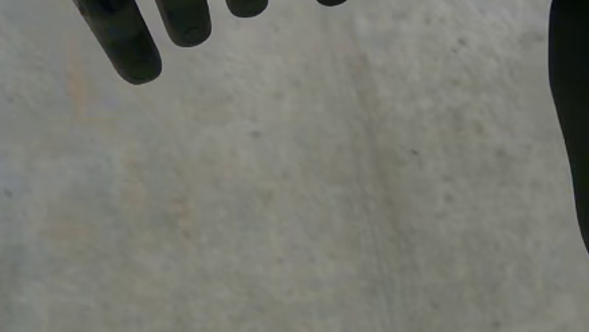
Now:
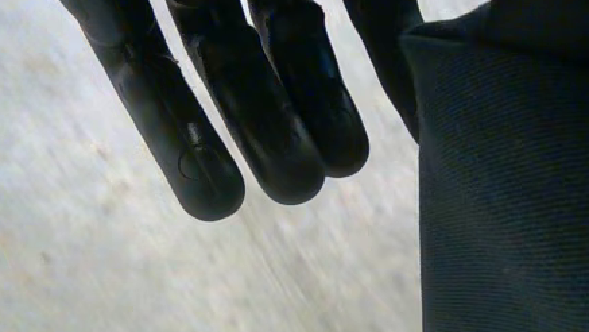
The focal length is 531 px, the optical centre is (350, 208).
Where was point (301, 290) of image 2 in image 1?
[355, 91]
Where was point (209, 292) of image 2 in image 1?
[265, 59]
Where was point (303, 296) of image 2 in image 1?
[356, 97]
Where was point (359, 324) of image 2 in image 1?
[402, 144]
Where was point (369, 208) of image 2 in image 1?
[453, 36]
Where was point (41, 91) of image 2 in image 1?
out of view
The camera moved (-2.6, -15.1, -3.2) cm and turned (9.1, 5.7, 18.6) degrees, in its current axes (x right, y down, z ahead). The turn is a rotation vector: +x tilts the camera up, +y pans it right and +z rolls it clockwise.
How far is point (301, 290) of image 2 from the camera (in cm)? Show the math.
Match in image 1: (355, 91)
Lens distortion: small
With the camera's turn undone = (355, 91) rotated by (-9.1, -5.7, -18.6) degrees = (280, 188)
Parallax in y = 188 - 290 = -102 px
Pixels from centre = 188 - 208 = -20 px
Depth = (focal length × move down - pixels from centre × move ahead) / parallax = (531 × (-15.1) - (-20) × (-3.2)) / (-102) = (-8018.1 - 64) / (-102) = -8082.1 / (-102) = 79.2 cm
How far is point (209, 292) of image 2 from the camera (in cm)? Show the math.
Match in image 1: (265, 59)
Lens distortion: small
With the camera's turn undone = (265, 59) rotated by (-9.1, -5.7, -18.6) degrees = (184, 186)
Parallax in y = 186 - 292 = -106 px
Pixels from centre = 186 - 208 = -22 px
Depth = (focal length × move down - pixels from centre × move ahead) / parallax = (531 × (-15.1) - (-22) × (-3.2)) / (-106) = (-8018.1 - 70.4) / (-106) = -8088.5 / (-106) = 76.3 cm
